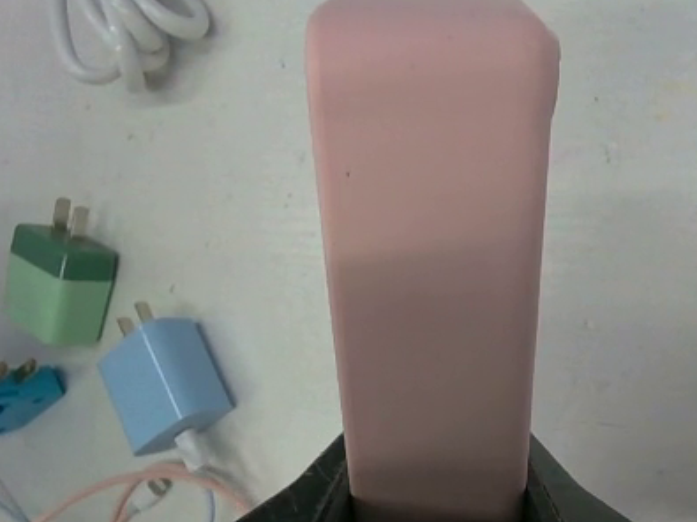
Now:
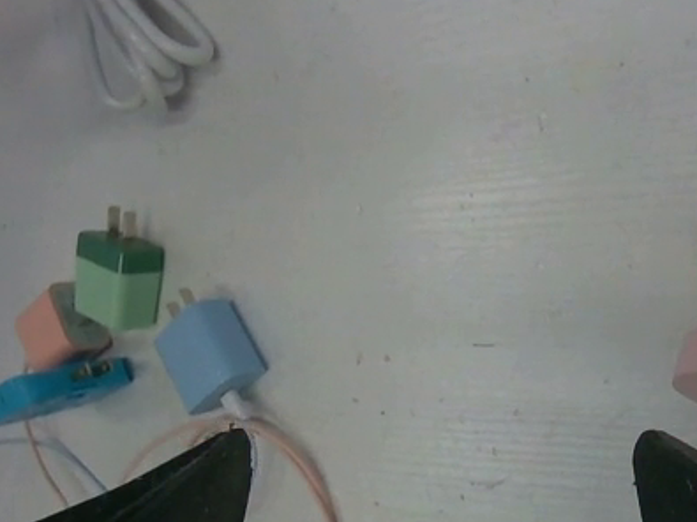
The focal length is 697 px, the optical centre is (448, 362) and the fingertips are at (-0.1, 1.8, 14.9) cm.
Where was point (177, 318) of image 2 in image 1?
[129, 337]
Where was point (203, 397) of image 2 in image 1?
[154, 435]
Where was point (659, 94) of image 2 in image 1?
out of view
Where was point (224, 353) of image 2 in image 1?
[184, 384]
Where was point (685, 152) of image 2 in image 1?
out of view
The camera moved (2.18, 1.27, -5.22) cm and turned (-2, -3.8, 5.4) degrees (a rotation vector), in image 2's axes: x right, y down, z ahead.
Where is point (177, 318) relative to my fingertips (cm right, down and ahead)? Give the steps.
Same point in image 1: (129, 337)
Lens distortion: small
Without the rotation = (129, 337) rotated by (2, 3.8, -5.4) degrees = (181, 341)
Disparity in y = 341 - 318 = 23 px
Pixels from centre = 341 - 362 = -21 px
Depth = (focal length * move down - pixels from centre * move ahead) / disparity = (697 * 1.27 - (-21) * (-5.22)) / 23 = (885.19 - 109.62) / 23 = 775.57 / 23 = 33.7 cm
Right of the camera = (x - centre x) * depth / focal length = (177 - 448) * 33.7 / 697 = -13.1 cm
Down from the camera = (y - centre y) * depth / focal length = (318 - 362) * 33.7 / 697 = -2.1 cm
Offset = (right, down, depth) - fingertips = (-13.1, -2.1, 33.7) - (-0.1, 1.8, 14.9) = (-13.0, -3.9, 18.8) cm
Between the fingers? no
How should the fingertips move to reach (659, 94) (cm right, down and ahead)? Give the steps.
Same point in image 1: out of view, so can't triangulate
Depth by eye ≈ 23.4 cm
Right of the camera = (x - centre x) * depth / focal length = (659 - 448) * 23.4 / 697 = 7.1 cm
Down from the camera = (y - centre y) * depth / focal length = (94 - 362) * 23.4 / 697 = -9.0 cm
Offset = (right, down, depth) - fingertips = (7.1, -9.0, 23.4) - (-0.1, 1.8, 14.9) = (7.2, -10.8, 8.5) cm
Between the fingers? no
